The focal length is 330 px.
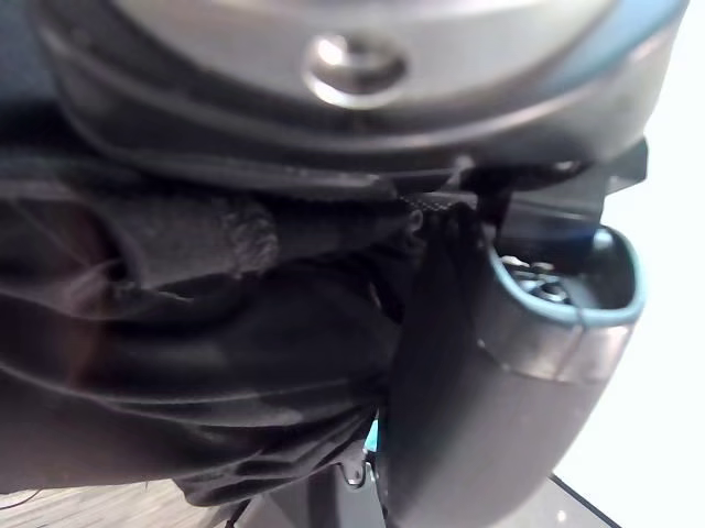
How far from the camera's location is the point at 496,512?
7.7 cm

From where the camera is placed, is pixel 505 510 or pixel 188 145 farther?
pixel 505 510

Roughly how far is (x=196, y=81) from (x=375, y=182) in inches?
1.24

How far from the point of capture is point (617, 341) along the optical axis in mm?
51

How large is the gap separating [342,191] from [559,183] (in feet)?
0.130

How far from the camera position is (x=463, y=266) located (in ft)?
0.202

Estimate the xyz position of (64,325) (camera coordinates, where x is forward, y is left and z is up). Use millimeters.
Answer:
(72, 67, -10)

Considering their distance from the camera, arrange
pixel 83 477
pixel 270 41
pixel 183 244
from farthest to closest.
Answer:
pixel 83 477 → pixel 183 244 → pixel 270 41

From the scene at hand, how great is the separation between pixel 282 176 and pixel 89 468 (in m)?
0.103

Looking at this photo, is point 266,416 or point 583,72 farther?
point 266,416

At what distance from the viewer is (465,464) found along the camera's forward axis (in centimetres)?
7.1

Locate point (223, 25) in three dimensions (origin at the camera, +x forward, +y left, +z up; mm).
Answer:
(40, 18, 32)

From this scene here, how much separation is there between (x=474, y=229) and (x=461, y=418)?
38mm

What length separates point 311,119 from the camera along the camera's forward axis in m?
0.051

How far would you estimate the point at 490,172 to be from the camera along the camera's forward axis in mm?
61

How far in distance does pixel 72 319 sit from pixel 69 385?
0.016 m

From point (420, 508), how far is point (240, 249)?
7.6cm

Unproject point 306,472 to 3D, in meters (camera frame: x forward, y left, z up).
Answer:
(0.120, 0.022, -0.070)

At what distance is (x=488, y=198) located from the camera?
2.48 inches

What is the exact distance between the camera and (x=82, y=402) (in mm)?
86

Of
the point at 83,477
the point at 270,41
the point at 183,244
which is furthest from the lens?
the point at 83,477

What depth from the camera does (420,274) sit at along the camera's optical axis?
7.7cm

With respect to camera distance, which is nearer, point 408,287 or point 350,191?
point 350,191
